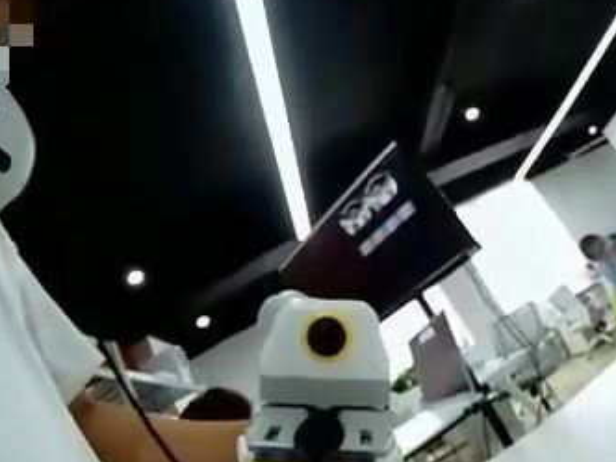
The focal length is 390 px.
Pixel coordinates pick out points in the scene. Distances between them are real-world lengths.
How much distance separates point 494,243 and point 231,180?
3703mm

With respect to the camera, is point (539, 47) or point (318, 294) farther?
point (539, 47)

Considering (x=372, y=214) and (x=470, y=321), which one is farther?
(x=470, y=321)

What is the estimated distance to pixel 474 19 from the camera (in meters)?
2.675

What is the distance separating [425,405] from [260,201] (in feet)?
8.675

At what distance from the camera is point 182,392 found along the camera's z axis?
2.951m

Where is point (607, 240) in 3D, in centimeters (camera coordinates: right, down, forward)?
(207.0, -5.0, 217.5)

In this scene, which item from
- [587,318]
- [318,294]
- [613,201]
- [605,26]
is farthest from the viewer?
[613,201]

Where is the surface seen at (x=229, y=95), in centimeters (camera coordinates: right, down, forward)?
(-52.8, -91.9, 248.7)

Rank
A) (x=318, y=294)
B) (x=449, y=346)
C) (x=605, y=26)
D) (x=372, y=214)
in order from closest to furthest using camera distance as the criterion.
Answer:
(x=449, y=346), (x=372, y=214), (x=318, y=294), (x=605, y=26)

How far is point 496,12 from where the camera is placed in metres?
2.643

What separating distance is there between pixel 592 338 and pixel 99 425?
4697 mm

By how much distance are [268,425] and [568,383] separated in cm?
405.7

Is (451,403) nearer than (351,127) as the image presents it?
Yes

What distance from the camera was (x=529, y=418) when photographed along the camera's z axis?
7.433 feet

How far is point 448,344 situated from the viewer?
3.102ft

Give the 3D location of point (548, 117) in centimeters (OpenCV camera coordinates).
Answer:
(291.3, -158.6, 414.7)

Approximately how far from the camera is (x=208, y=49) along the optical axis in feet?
7.005

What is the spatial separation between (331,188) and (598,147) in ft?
15.196

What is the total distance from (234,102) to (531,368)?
277.6 centimetres

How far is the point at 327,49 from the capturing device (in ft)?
8.351

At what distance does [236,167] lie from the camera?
307.2cm

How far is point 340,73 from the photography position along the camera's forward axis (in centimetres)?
278.9
